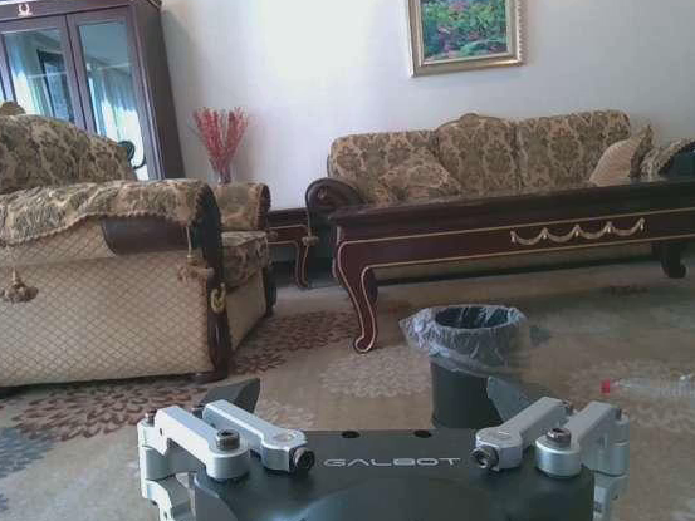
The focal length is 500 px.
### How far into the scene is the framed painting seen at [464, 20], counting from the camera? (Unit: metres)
The framed painting seen at [464, 20] sits about 3.567 m away.

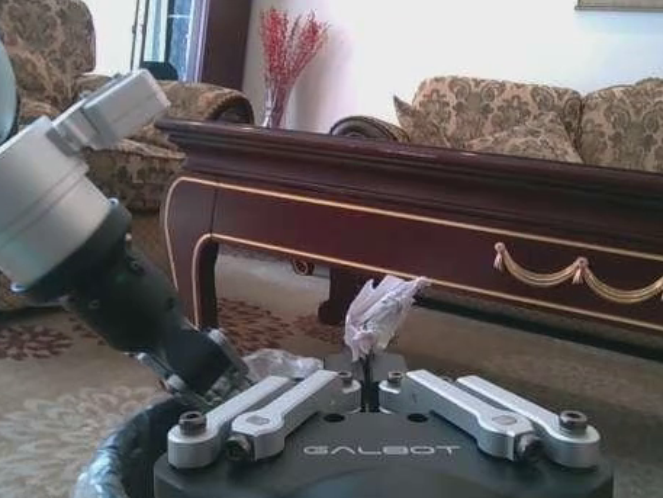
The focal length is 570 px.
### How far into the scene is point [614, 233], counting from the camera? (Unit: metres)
Point [614, 233] sits about 0.756 m away.

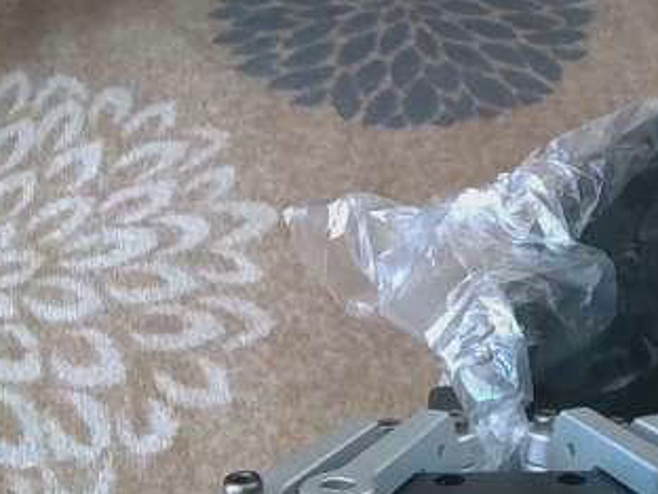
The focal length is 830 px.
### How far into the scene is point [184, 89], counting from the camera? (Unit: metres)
Point [184, 89] sits about 0.746 m away.

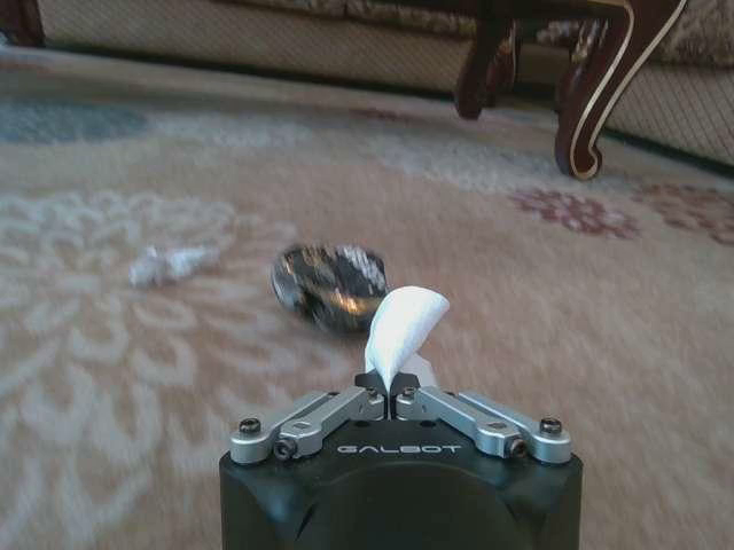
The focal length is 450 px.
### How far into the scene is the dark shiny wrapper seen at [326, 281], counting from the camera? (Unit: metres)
The dark shiny wrapper seen at [326, 281] sits about 0.332 m away.

